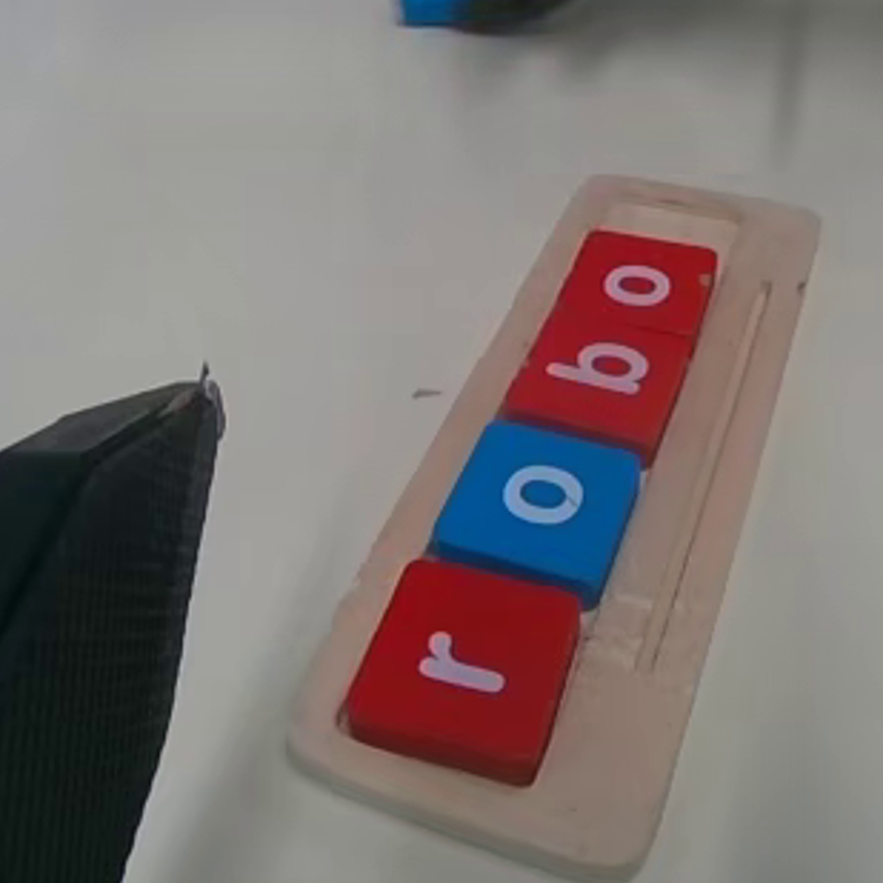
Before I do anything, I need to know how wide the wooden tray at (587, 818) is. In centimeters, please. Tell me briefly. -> roughly 5.9 cm
